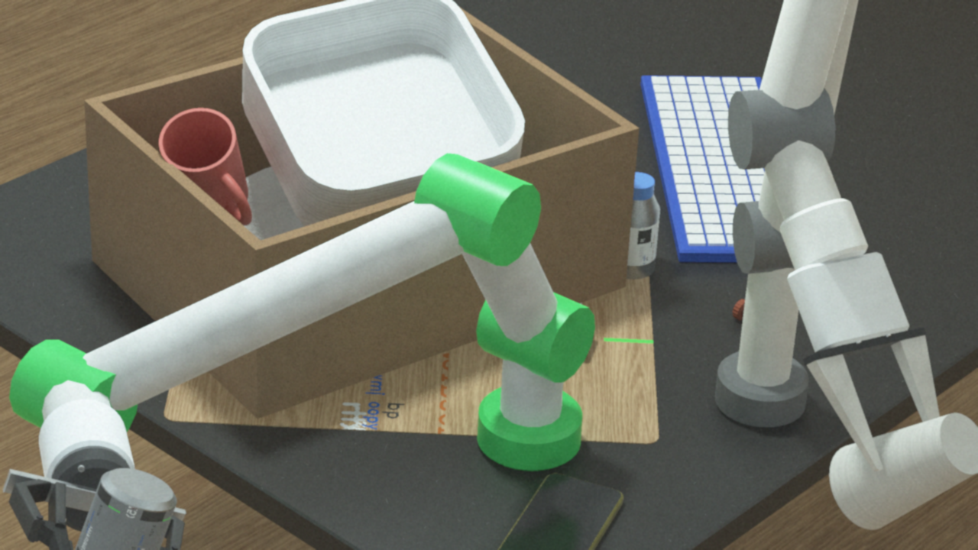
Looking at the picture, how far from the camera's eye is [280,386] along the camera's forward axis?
2.135 m

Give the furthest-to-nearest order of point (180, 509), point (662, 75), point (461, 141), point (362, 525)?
point (662, 75), point (461, 141), point (362, 525), point (180, 509)

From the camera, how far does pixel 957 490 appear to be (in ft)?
10.497

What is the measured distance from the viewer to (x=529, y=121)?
2.375 m

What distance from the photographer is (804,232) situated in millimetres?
1859

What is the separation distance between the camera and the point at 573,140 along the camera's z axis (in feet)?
7.619

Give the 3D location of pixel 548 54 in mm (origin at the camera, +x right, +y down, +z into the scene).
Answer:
(65, -241, 2736)

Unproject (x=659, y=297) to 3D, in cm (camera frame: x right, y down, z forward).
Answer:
(15.8, 2.1, 232.9)

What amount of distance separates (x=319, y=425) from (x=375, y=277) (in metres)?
0.272

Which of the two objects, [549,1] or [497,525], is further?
[549,1]

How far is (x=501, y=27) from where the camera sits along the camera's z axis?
278.6 centimetres

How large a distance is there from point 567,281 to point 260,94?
330mm

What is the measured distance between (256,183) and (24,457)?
0.990 m

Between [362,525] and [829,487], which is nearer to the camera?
[362,525]

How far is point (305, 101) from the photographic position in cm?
229.0

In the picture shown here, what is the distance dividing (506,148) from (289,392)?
0.934ft

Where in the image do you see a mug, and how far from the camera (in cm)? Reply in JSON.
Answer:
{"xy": [208, 157], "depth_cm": 224.8}

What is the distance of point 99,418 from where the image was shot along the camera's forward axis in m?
1.830
